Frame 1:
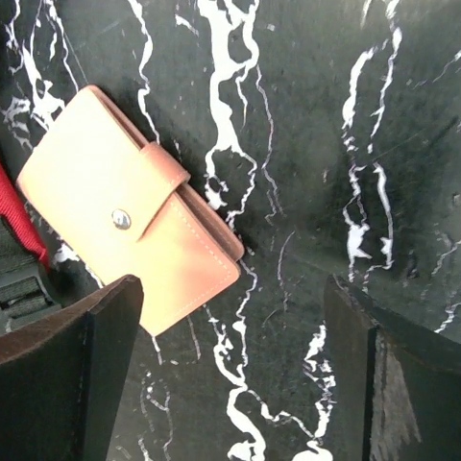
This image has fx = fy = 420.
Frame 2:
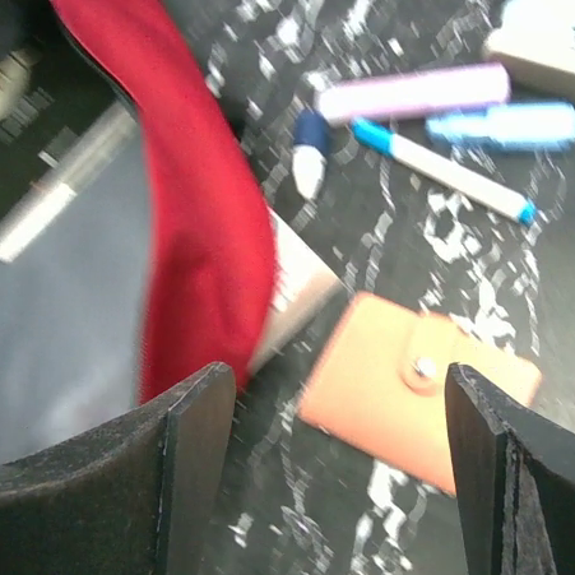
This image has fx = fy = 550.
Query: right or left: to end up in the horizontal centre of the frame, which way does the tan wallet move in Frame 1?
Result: Right.
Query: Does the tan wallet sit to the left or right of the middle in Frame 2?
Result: Right.
